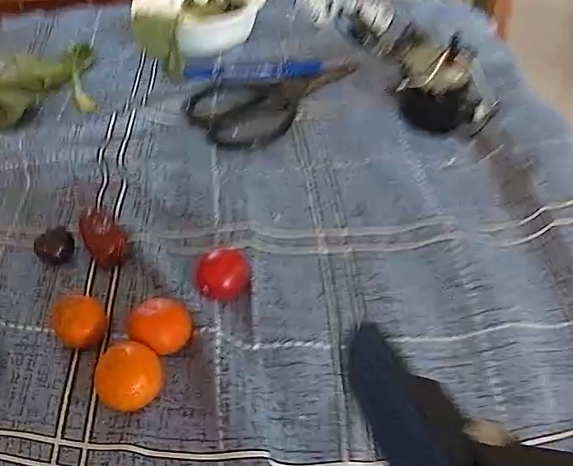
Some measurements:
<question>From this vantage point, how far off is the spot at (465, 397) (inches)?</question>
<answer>The depth is 9.7 in.</answer>
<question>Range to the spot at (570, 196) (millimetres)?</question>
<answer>I'd say 326 mm.</answer>
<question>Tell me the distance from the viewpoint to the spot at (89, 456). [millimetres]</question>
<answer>Approximately 219 mm.</answer>
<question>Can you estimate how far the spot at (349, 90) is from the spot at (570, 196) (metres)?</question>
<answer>It comes to 0.220 m.</answer>
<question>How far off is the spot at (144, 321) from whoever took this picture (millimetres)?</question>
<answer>Maybe 251 mm.</answer>
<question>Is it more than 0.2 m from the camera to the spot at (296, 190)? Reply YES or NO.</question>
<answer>YES</answer>
